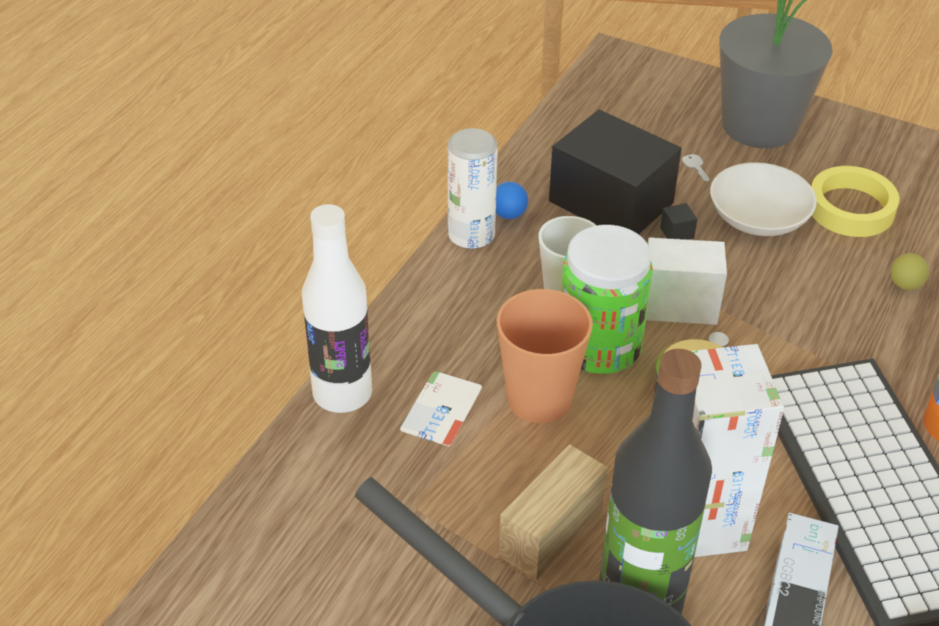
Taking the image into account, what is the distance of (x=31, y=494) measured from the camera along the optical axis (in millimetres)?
2073

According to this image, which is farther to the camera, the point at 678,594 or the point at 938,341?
the point at 938,341

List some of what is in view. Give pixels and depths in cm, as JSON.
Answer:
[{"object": "keyboard", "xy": [868, 484], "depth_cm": 125.8}, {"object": "cup", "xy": [542, 332], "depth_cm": 133.8}]

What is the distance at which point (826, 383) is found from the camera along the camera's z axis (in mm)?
1352

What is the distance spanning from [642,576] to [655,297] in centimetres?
39.0

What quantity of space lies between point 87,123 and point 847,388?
6.135 feet

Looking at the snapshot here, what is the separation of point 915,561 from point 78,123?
6.707 ft

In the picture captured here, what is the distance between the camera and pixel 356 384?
4.329 ft

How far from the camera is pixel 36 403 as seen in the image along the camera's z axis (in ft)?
7.234

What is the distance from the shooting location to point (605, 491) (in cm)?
127.2

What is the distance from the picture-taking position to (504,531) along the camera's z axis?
3.895 ft

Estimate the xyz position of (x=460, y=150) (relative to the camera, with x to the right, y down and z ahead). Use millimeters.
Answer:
(-10, -171, 1425)

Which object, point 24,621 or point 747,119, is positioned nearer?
point 747,119

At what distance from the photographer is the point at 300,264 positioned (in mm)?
2448

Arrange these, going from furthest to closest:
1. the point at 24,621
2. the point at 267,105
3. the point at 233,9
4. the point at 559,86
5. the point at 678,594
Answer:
the point at 233,9
the point at 267,105
the point at 24,621
the point at 559,86
the point at 678,594

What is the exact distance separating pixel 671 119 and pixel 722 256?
0.348 m

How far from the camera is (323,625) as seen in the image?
1.166m

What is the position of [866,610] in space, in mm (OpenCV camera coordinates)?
(347, 261, 1181)
